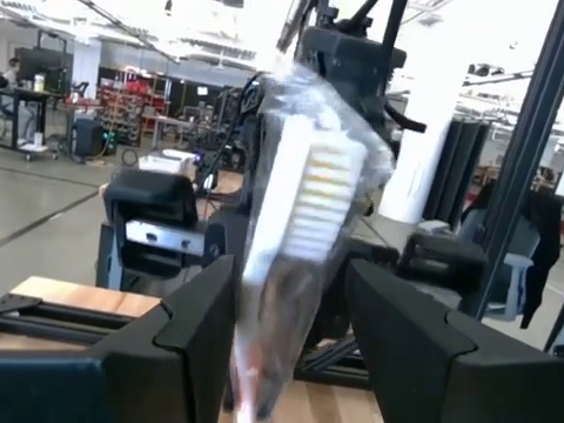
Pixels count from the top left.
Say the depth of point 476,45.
I'd say 477.5 centimetres.
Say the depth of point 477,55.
I'd say 481.0 centimetres.
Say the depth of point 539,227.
I'd say 221.5 centimetres.
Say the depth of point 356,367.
I'd say 64.4 centimetres.
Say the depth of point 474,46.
I'd say 478.3 centimetres.
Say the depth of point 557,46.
I'd say 51.3 centimetres.
